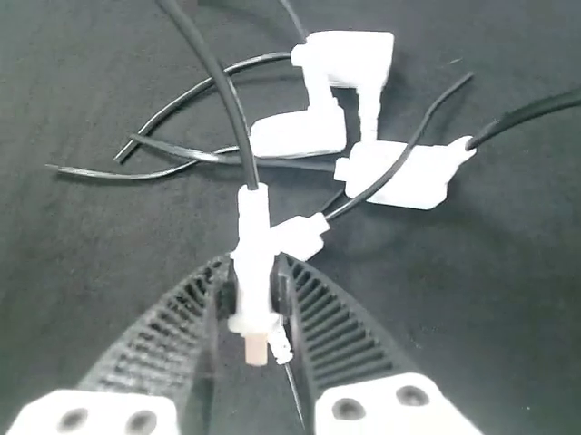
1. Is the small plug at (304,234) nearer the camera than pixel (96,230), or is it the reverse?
The small plug at (304,234)
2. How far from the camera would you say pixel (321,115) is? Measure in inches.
8.4 in
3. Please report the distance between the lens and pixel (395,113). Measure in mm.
238 mm
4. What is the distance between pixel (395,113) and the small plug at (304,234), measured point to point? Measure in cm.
9.7 cm
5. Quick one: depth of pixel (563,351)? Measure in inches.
7.5 in
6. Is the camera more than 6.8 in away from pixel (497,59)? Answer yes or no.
Yes
